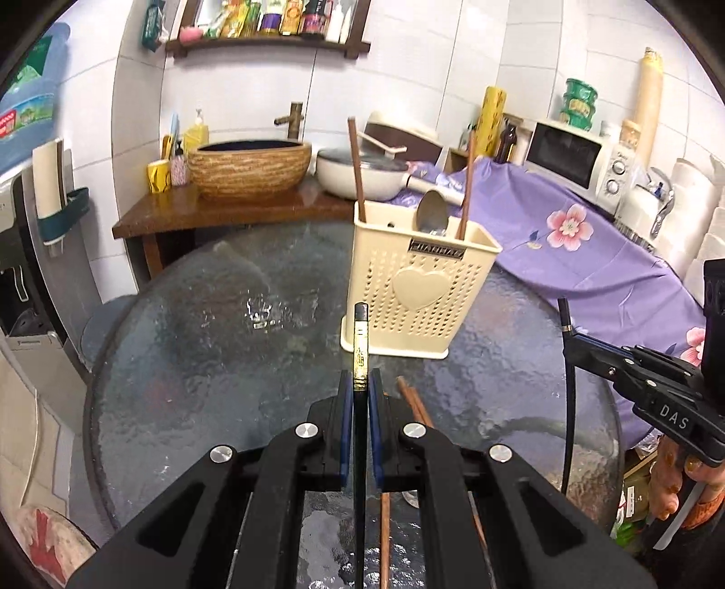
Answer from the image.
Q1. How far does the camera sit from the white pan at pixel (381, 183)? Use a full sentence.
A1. The camera is separated from the white pan at pixel (381, 183) by 72 cm.

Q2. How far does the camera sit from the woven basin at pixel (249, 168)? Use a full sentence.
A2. The camera is separated from the woven basin at pixel (249, 168) by 59 cm.

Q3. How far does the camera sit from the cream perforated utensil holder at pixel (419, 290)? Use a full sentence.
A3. The camera is separated from the cream perforated utensil holder at pixel (419, 290) by 27 cm.

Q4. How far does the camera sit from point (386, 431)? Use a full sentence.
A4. The camera is separated from point (386, 431) by 8 cm.

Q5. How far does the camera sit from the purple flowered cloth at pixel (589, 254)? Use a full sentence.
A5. The camera is separated from the purple flowered cloth at pixel (589, 254) by 59 cm.

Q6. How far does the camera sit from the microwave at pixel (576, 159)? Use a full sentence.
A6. The camera is separated from the microwave at pixel (576, 159) by 65 cm.

